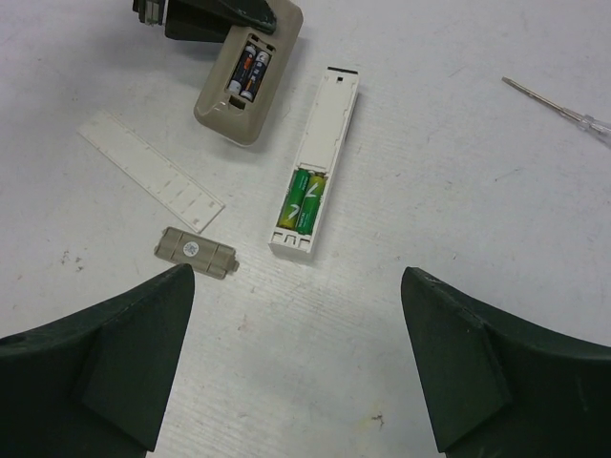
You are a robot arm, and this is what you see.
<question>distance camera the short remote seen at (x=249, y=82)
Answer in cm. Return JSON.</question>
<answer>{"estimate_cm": 27.2}</answer>
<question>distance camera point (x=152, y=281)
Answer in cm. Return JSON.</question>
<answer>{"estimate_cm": 12.0}</answer>
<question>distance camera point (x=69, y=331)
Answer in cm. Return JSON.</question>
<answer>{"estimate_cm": 8.0}</answer>
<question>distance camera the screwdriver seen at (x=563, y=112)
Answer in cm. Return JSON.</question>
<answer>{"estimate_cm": 28.6}</answer>
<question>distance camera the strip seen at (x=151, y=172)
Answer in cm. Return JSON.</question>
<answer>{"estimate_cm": 29.6}</answer>
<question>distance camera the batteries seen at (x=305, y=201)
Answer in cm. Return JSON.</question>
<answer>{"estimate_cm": 25.3}</answer>
